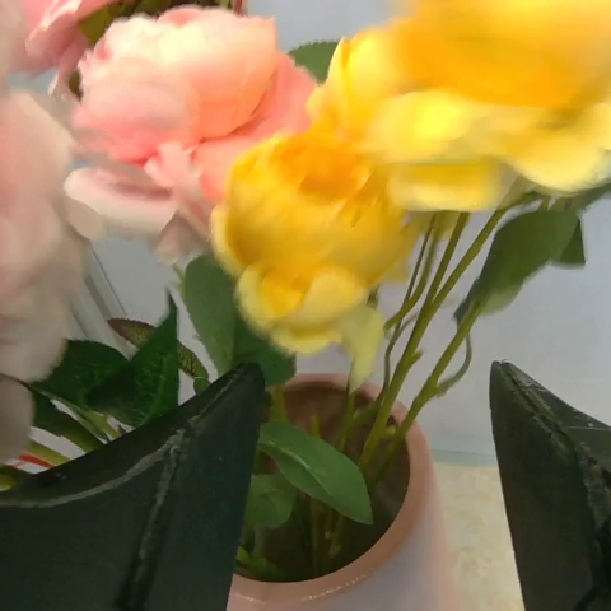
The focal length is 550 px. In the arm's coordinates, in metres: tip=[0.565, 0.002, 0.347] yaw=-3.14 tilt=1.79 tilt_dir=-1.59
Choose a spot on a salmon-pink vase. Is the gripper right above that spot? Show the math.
Salmon-pink vase: pixel (397, 579)
Where the gripper would land: (387, 489)
Error right in the picture ≈ 0.002 m
Error up in the picture ≈ -0.025 m
Picture right, in the arm's axes = (cos(yaw), sin(yaw)) = (cos(-3.14), sin(-3.14)) = (-1.000, -0.002)
Picture up, in the arm's axes = (-sin(yaw), cos(yaw)) = (0.002, -1.000)
Move = error right × picture right + error up × picture up = 0.002 × (-1.000, -0.002) + (-0.025) × (0.002, -1.000) = (-0.002, 0.025) m
Goal = tip + move = (0.565, 0.002) + (-0.002, 0.025) = (0.563, 0.027) m
Distance to move = √((-0.002)² + 0.025²) = 0.025 m
Lined up (within 0.02 m)? 0.025 ≥ 0.02, so no
